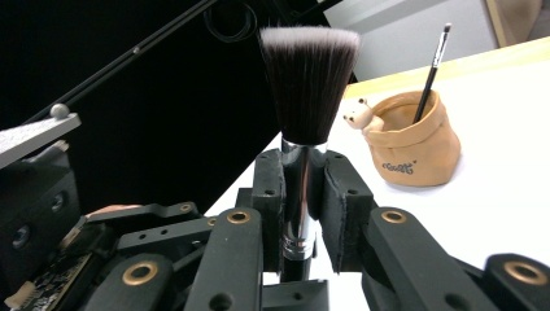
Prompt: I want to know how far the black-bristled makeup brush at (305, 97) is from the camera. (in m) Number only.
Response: 0.076

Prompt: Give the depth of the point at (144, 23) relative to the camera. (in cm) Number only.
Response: 106.9

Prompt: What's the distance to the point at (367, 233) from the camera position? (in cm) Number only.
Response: 7.4

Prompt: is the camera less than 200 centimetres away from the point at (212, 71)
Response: Yes

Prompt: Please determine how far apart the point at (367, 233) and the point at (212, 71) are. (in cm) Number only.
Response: 124.7

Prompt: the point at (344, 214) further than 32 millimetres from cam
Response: Yes

